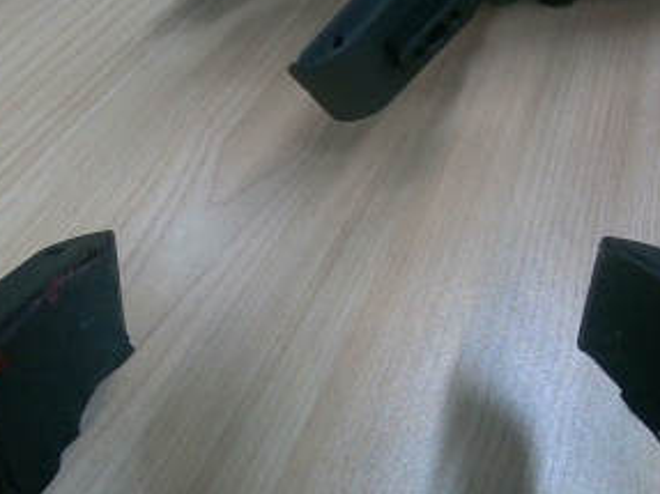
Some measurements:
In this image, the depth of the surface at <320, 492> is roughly 9.9 cm.
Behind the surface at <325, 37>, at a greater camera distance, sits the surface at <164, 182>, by 3.5 cm.
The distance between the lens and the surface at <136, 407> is 10.4 cm.
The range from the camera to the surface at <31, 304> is 6.5 cm.
